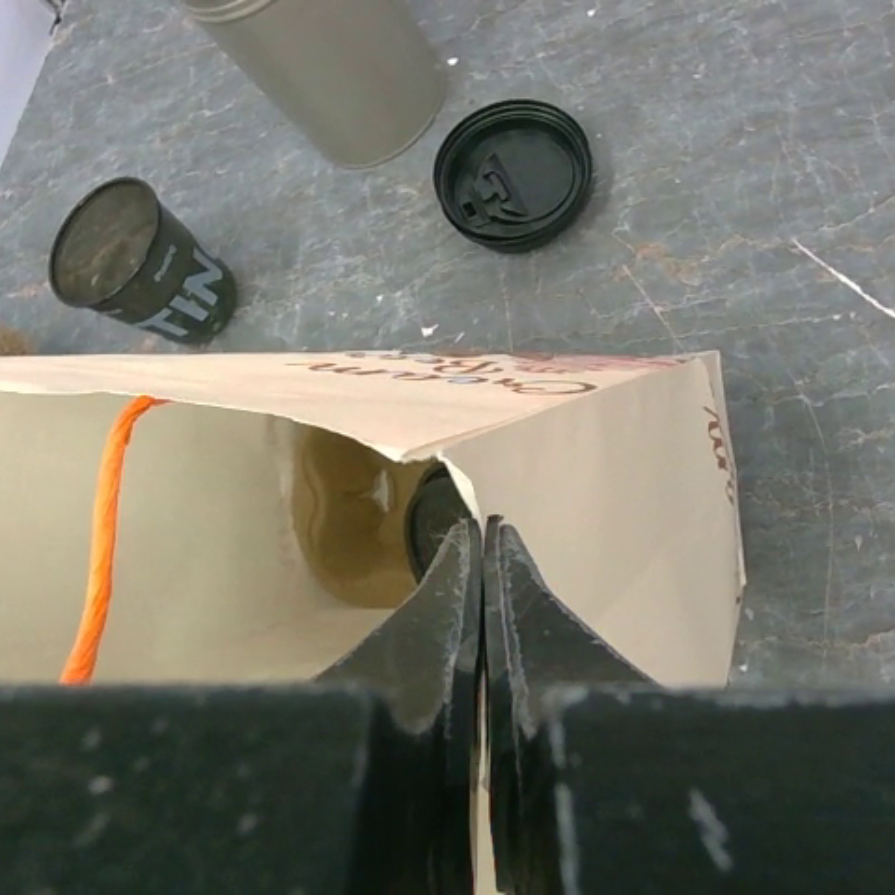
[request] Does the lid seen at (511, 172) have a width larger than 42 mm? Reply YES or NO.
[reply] YES
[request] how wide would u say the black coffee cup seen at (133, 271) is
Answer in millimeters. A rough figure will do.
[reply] 73 mm
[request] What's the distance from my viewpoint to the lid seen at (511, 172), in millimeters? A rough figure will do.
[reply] 479 mm
